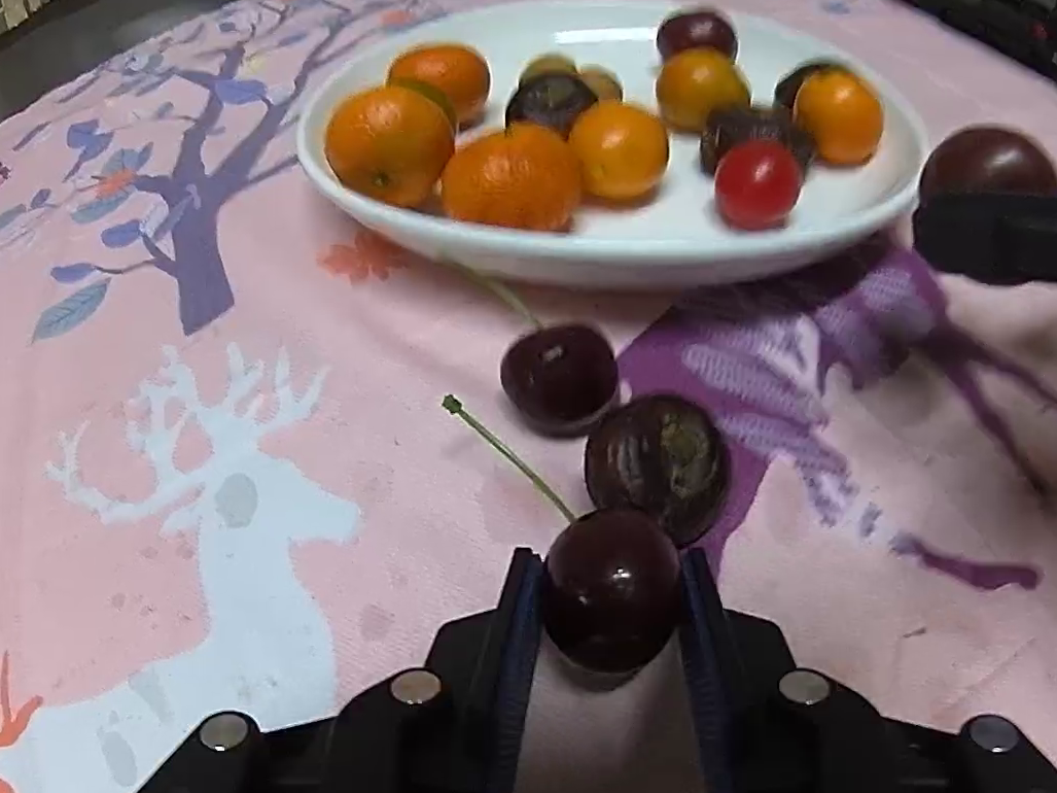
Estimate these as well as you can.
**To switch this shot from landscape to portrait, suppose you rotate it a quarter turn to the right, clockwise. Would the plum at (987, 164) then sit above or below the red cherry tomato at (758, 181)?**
below

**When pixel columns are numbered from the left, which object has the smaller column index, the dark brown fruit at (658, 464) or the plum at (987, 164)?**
the dark brown fruit

